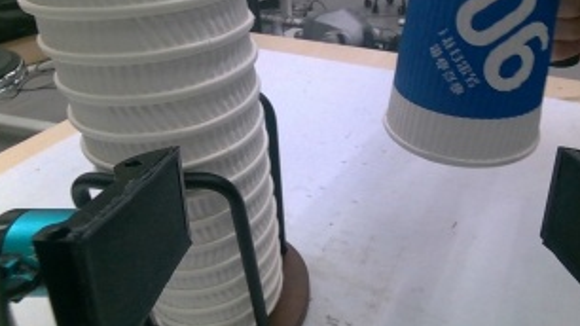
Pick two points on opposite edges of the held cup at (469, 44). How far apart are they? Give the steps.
Physical span ≈ 6.2 cm
Endpoints: (401, 34), (549, 56)
Apparent span = √((549 - 401)² + (56 - 34)²) = 150 px
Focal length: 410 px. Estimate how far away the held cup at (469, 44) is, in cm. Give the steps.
Depth = focal length × physical span / apparent span = 410 × 6.2 / 150 = 16.9 cm
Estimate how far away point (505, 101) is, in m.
0.169
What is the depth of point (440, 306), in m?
0.255
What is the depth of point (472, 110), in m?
0.171
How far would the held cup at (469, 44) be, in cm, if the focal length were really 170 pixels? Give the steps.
Depth = focal length × physical span / apparent span = 170 × 6.2 / 150 = 7.0 cm
